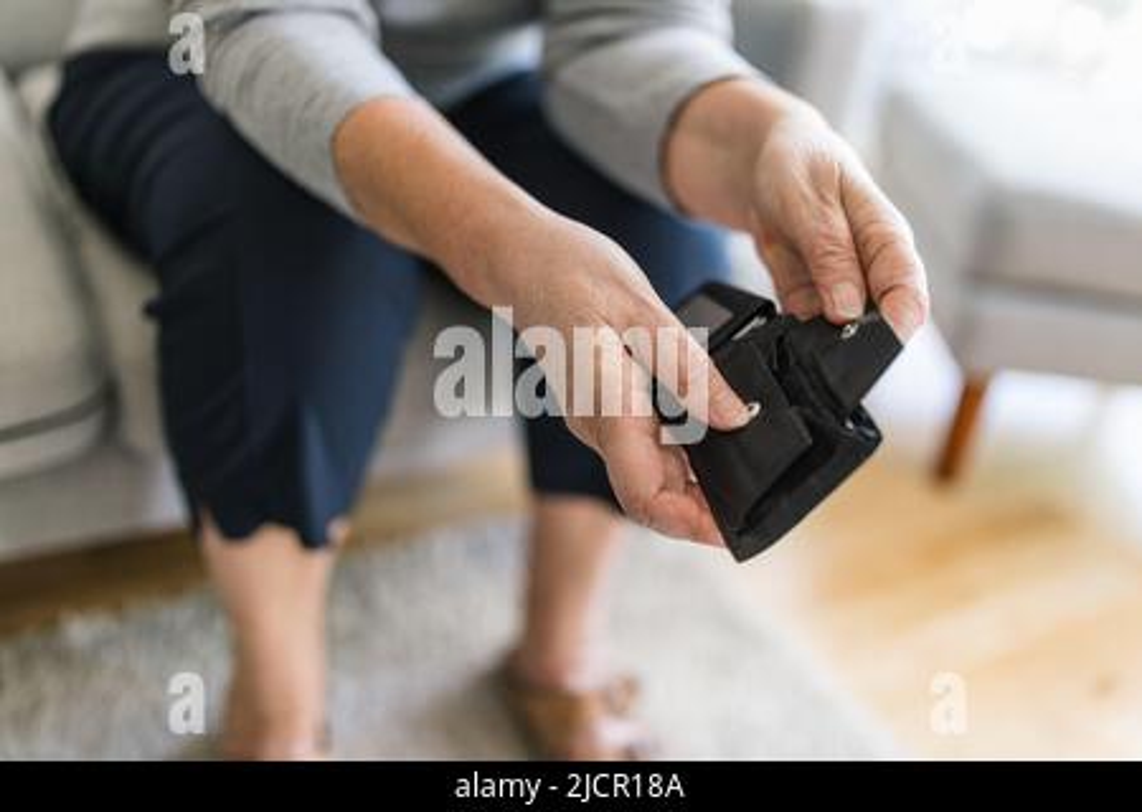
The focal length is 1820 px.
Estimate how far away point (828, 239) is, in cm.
81.5
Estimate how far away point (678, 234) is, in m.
0.990
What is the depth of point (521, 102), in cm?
110.0
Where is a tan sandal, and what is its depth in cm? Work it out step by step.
Location: (579, 719)
Edges: (506, 701), (648, 737)
Apparent size = sqrt((648 - 506)^2 + (737 - 701)^2) = 146 px
True size: about 9.4 cm
Depth = focal length * true size / apparent size = 1820 * 9.4 / 146 = 117.2 cm
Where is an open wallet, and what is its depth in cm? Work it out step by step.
Location: (785, 412)
Edges: (752, 556), (798, 320)
Apparent size = sqrt((798 - 752)^2 + (556 - 320)^2) = 240 px
True size: about 10.1 cm
Depth = focal length * true size / apparent size = 1820 * 10.1 / 240 = 76.6 cm
